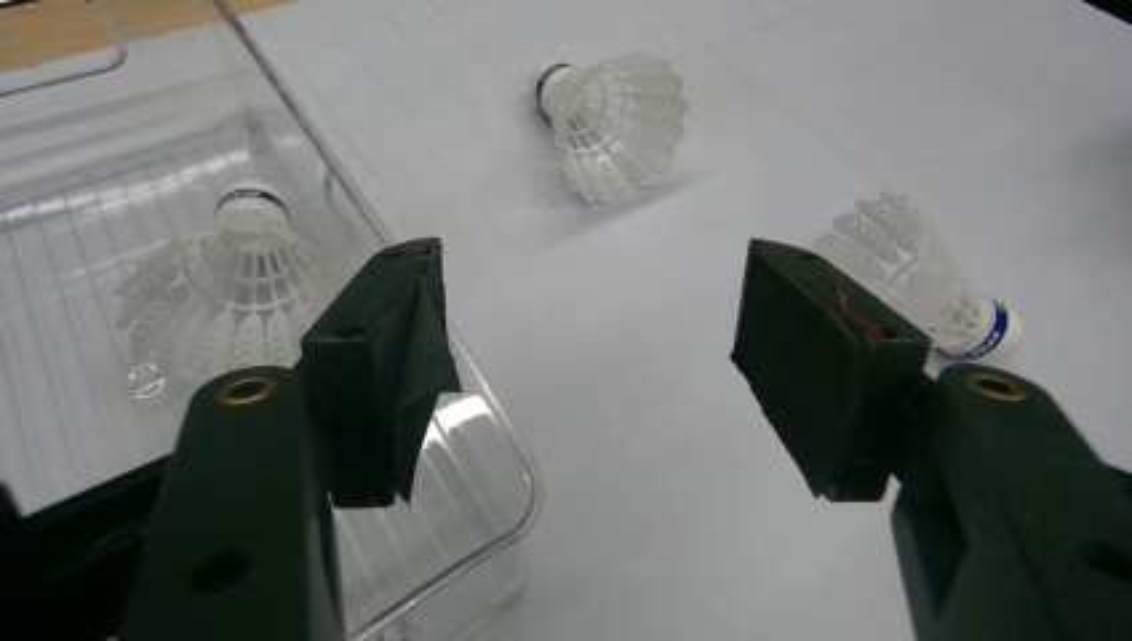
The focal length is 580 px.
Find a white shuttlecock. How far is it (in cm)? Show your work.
Position in the image: (631, 126)
Endpoints: (605, 62), (622, 200)
Span in pixels = sqrt((622 - 605)^2 + (200 - 62)^2) = 139 px
Actual span: about 5.9 cm
Depth = focal length * actual span / span in pixels = 580 * 5.9 / 139 = 24.6 cm
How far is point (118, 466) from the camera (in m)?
0.180
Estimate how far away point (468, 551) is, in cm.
17.4
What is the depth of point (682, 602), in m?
0.172
